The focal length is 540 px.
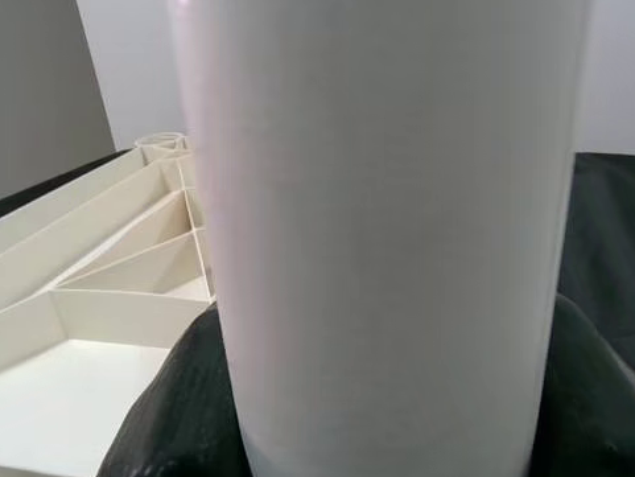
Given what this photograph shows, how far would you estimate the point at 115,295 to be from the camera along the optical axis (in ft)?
0.993

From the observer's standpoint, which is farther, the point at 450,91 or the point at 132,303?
the point at 132,303

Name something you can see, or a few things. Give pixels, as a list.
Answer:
- tube (388,241)

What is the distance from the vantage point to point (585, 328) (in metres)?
0.065

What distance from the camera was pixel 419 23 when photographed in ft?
0.149

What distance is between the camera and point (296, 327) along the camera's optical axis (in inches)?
2.04

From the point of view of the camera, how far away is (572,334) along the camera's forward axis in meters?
0.064

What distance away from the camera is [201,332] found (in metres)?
0.071

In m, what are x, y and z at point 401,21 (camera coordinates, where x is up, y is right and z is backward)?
(0.018, 0.007, -0.046)

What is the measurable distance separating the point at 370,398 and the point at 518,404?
1.6 cm

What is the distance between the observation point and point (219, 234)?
55mm

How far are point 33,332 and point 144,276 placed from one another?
0.068 metres

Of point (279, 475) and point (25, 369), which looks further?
point (25, 369)

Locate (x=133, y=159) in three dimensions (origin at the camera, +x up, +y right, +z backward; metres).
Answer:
(0.084, -0.196, -0.570)

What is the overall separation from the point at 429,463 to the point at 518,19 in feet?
0.142

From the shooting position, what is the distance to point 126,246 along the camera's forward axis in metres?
0.366

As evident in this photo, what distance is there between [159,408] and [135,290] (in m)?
0.278
